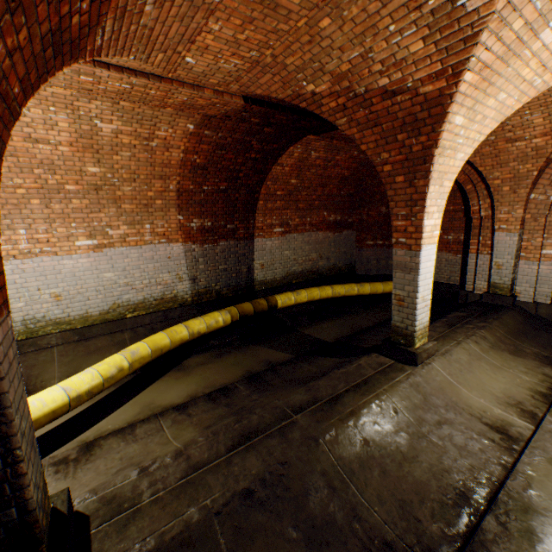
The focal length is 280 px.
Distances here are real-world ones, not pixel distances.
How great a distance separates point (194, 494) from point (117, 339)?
4624 millimetres

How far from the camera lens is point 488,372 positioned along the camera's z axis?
4.55m

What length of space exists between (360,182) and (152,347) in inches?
334

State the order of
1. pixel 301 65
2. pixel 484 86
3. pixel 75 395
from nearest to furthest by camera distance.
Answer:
pixel 484 86, pixel 301 65, pixel 75 395

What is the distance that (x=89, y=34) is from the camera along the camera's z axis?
2168 mm

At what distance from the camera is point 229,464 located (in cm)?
272

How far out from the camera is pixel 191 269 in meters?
7.21

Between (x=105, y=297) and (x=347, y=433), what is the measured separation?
18.6ft

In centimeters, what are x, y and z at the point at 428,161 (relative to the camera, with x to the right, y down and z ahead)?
(201, -151, 364)

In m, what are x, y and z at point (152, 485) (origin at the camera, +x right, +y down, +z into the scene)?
(-1.14, 1.92, 2.54)

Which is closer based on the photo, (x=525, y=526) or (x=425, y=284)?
(x=525, y=526)

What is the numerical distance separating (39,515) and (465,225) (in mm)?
10243

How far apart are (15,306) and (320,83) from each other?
21.8 feet

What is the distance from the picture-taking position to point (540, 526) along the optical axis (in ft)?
8.23

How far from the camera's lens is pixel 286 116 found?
5227 mm

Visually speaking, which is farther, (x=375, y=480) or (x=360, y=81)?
(x=360, y=81)

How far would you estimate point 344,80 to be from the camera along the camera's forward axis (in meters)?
3.52

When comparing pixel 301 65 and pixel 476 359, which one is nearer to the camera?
pixel 301 65

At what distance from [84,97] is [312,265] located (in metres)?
7.32

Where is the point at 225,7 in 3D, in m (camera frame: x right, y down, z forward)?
(-0.49, -2.60, 2.67)

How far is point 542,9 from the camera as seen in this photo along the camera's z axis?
8.16ft

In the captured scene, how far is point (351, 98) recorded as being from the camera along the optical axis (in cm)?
371

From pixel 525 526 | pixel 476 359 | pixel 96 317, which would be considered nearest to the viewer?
pixel 525 526
